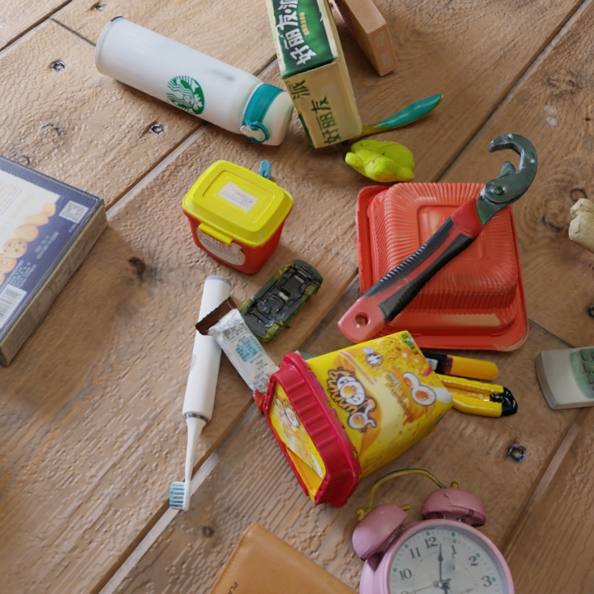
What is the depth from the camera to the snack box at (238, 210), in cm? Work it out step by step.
Opposite edges: (185, 194), (279, 241)
Physical size across the view: about 10.2 cm
Size in pixels = sqrt((279 - 185)^2 + (241 - 194)^2) = 105 px
Focal length: about 760 px
Depth = focal length * physical size / size in pixels = 760 * 10.2 / 105 = 73.8 cm
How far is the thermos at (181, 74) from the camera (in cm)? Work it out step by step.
Opposite edges: (97, 39), (288, 125)
Physical size across the view: about 22.9 cm
Size in pixels = sqrt((288 - 97)^2 + (125 - 39)^2) = 209 px
Depth = focal length * physical size / size in pixels = 760 * 22.9 / 209 = 83.3 cm
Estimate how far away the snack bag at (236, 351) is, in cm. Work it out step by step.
Opposite edges: (201, 317), (264, 397)
Physical size across the view: about 9.1 cm
Size in pixels = sqrt((264 - 201)^2 + (397 - 317)^2) = 102 px
Depth = focal length * physical size / size in pixels = 760 * 9.1 / 102 = 67.8 cm
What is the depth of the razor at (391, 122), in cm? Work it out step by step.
Opposite edges: (349, 141), (442, 97)
Physical size across the view: about 11.6 cm
Size in pixels = sqrt((442 - 349)^2 + (141 - 97)^2) = 103 px
Depth = focal length * physical size / size in pixels = 760 * 11.6 / 103 = 85.6 cm
